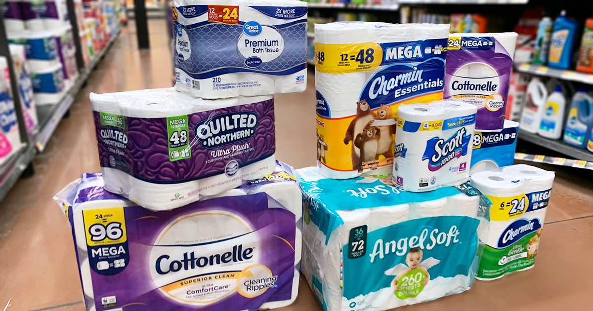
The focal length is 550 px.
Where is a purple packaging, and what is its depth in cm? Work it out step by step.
Position in the image: (181, 144)
Opposite edges: (99, 146), (275, 142)
Size in the image = sqrt((275 - 99)**2 + (146 - 142)**2) = 176 px
Actual size ~ 38.7 cm
Distance from the camera = focal length * actual size / size in the image = 550 * 38.7 / 176 = 120.9 cm
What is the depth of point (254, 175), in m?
1.34
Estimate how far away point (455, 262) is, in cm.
142.5
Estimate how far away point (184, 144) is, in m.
1.19
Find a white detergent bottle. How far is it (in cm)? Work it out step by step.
Position in the image: (533, 106)
Opposite edges: (528, 132), (538, 79)
Size in the image = sqrt((538 - 528)**2 + (132 - 79)**2) = 54 px
Actual size ~ 26.2 cm
Distance from the camera = focal length * actual size / size in the image = 550 * 26.2 / 54 = 266.9 cm
